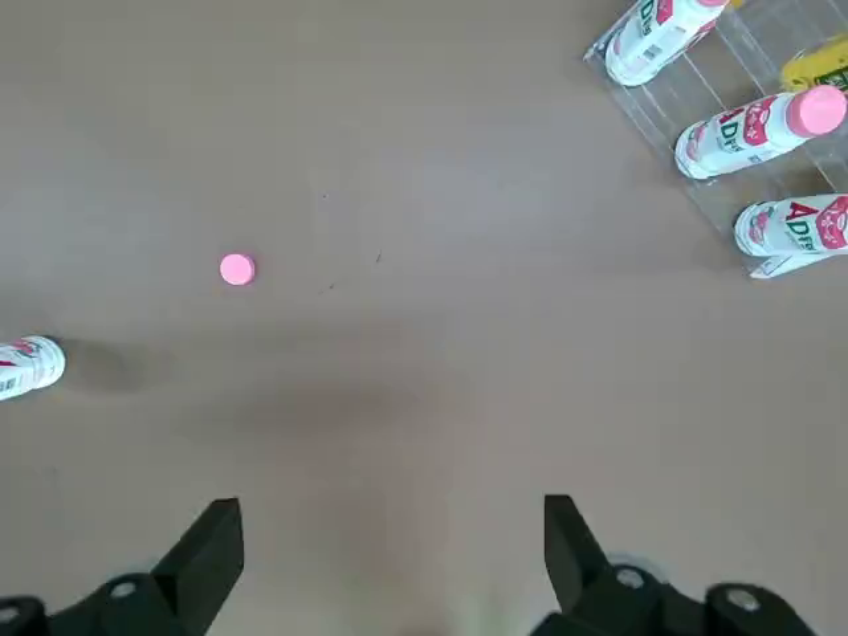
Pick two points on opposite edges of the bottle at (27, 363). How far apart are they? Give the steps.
Physical span ≈ 6.5 cm
Endpoints: (20, 338), (36, 389)
Span in the image = sqrt((36 - 20)^2 + (389 - 338)^2) = 53 px
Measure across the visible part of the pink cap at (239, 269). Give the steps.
Physical span ≈ 4.6 cm
Endpoints: (219, 269), (256, 269)
Span in the image = 256 - 219 = 37 px
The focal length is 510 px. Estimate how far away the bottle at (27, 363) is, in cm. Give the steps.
Distance from the camera = focal length * physical span / span in the image = 510 * 6.5 / 53 = 62.5 cm
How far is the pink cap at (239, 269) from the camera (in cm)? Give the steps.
Distance from the camera = focal length * physical span / span in the image = 510 * 4.6 / 37 = 63.4 cm
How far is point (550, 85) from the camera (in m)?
0.608
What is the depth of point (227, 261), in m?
0.631
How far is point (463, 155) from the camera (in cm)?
62.1
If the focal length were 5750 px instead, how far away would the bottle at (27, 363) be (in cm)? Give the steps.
Distance from the camera = focal length * physical span / span in the image = 5750 * 6.5 / 53 = 705.2 cm
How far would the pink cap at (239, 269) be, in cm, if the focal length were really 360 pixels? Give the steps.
Distance from the camera = focal length * physical span / span in the image = 360 * 4.6 / 37 = 44.8 cm
